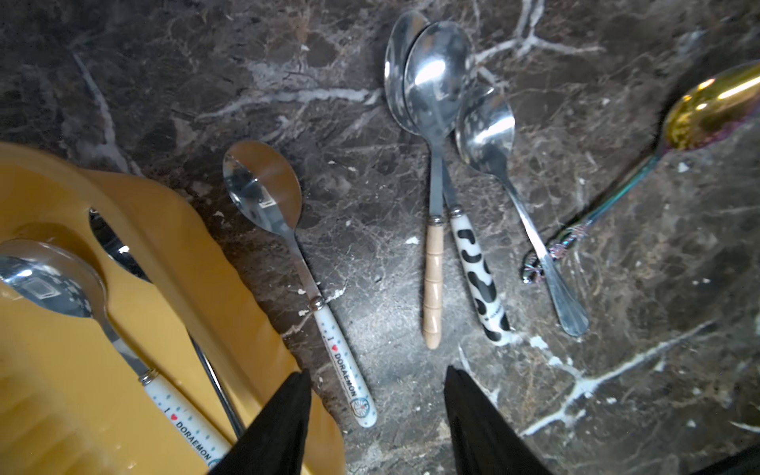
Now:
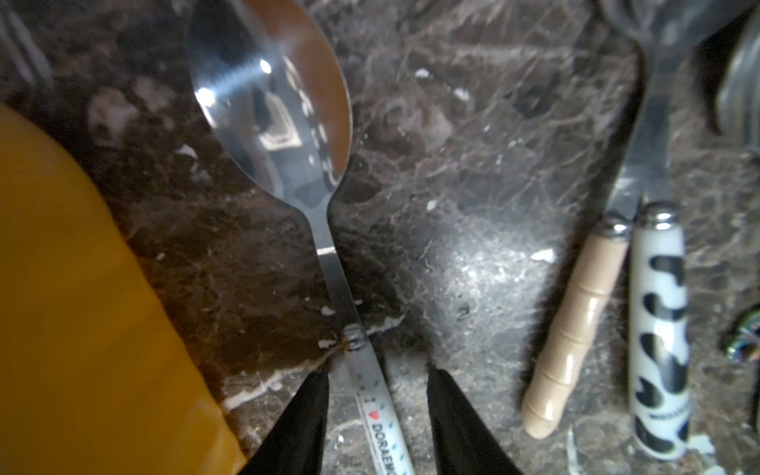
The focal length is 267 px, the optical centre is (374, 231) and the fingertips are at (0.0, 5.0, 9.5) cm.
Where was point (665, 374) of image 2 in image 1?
[483, 292]
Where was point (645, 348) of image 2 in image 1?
[471, 281]
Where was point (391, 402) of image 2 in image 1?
[345, 342]
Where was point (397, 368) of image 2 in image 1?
[347, 321]
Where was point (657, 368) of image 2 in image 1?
[478, 290]
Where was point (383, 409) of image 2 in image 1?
[339, 343]
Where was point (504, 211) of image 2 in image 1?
[385, 221]
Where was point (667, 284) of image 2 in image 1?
[467, 244]
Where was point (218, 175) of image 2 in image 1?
[235, 223]
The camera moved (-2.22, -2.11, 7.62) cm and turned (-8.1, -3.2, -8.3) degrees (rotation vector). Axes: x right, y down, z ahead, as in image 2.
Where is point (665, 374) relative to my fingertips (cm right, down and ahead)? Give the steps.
Same point in image 1: (483, 292)
Lens distortion: small
Corrected for the turn = (483, 292) rotated by (8.1, 3.2, 8.3) degrees = (490, 270)
Shift in x = 490 - 665 = -175 px
Pixels from centre = 490 - 374 = 116 px
Depth = (focal length * move right - pixels from centre * move ahead) / shift = (267 * (-2.22) - 116 * 7.62) / (-175) = (-592.74 - 883.92) / (-175) = -1476.66 / (-175) = 8.4 cm
Right of the camera ≈ 9.2 cm
Down from the camera ≈ 4.3 cm
Offset = (right, down, depth) - fingertips = (9.2, 4.3, 8.4) - (0.0, 5.0, 9.5) = (9.2, -0.7, -1.1) cm
Between the fingers? no
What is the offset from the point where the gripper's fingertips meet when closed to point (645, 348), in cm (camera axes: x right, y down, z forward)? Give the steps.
Same point in image 1: (471, 281)
Lens distortion: small
Corrected for the turn = (471, 281) rotated by (8.1, 3.2, 8.3) degrees = (480, 258)
Shift in x = 480 - 645 = -165 px
Pixels from centre = 480 - 374 = 106 px
Depth = (focal length * move right - pixels from centre * move ahead) / shift = (267 * (-2.22) - 106 * 7.62) / (-165) = (-592.74 - 807.72) / (-165) = -1400.46 / (-165) = 8.5 cm
Right of the camera ≈ 8.7 cm
Down from the camera ≈ 3.5 cm
Offset = (right, down, depth) - fingertips = (8.7, 3.5, 8.5) - (0.0, 5.0, 9.5) = (8.7, -1.5, -1.0) cm
Between the fingers? no
